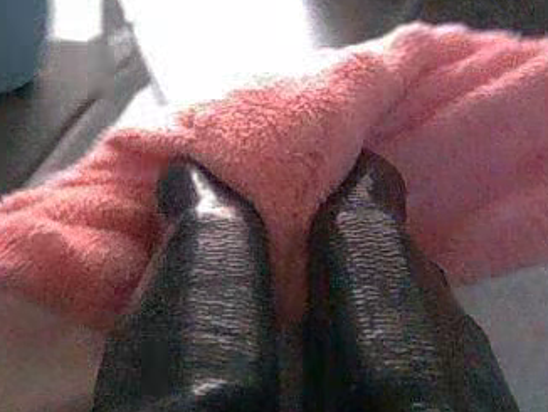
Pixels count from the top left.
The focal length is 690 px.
> Work out how far point x=224, y=353 is from the camera's viewpoint.
~6.2 cm
> What distance is point x=367, y=273 from the camera at?
~6.9 cm
> Guess how far point x=256, y=162 is from the lens.
~8.5 cm
> does point x=116, y=84 sit closer to the lens than point x=379, y=311 does
Return a boolean.
false
> From this vantage point, how far off is point x=219, y=263?
~7.0 cm
> Let me know the depth of point x=374, y=163.
~8.9 cm
